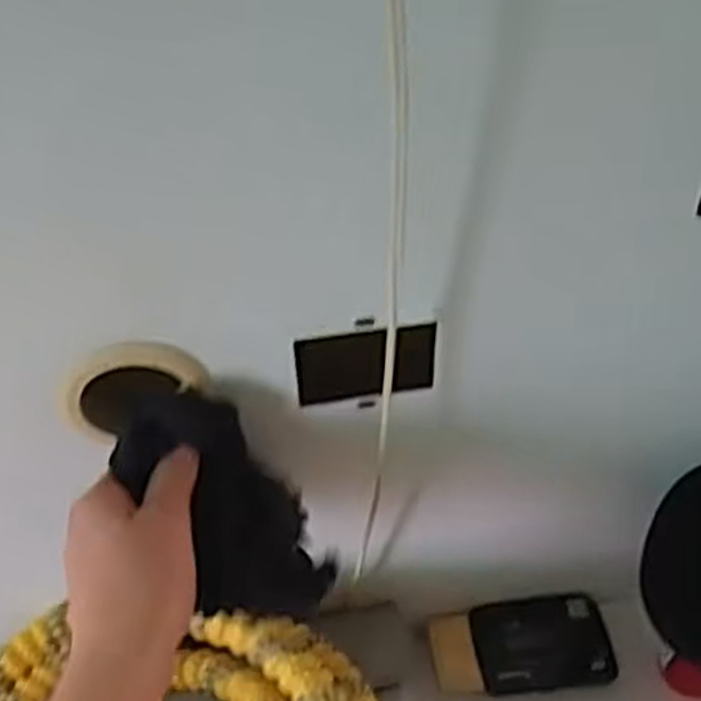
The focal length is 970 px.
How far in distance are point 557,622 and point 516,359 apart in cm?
38.6

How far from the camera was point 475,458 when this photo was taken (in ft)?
3.343

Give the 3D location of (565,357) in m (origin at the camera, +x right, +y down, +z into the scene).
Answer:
(0.214, 0.008, 0.984)

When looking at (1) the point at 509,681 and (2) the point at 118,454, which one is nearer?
(2) the point at 118,454

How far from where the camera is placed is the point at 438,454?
21.48 inches

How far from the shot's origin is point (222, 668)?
22.63 inches

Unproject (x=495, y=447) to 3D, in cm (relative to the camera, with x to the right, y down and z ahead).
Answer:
(15.0, 10.1, 101.1)

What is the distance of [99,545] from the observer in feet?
1.375

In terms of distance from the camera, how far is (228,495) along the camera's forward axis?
47.2 cm

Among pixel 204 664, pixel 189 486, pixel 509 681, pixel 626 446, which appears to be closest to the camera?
pixel 189 486

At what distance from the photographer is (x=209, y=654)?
0.581 metres

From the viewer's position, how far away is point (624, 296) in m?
0.963

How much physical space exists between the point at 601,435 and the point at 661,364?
0.291 feet

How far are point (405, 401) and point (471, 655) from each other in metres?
0.234

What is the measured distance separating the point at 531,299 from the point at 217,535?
0.606 m

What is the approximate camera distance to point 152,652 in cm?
39.3

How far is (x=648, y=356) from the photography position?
3.102ft

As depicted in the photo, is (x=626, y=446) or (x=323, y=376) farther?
(x=626, y=446)

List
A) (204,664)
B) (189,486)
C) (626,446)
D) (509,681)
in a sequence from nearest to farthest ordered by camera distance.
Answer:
(189,486)
(204,664)
(509,681)
(626,446)

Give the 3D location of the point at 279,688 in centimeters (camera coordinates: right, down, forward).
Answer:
(-4.0, 19.1, 53.7)

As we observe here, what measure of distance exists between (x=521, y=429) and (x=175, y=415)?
0.594 metres

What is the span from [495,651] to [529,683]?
30 millimetres

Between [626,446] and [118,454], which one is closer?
[118,454]
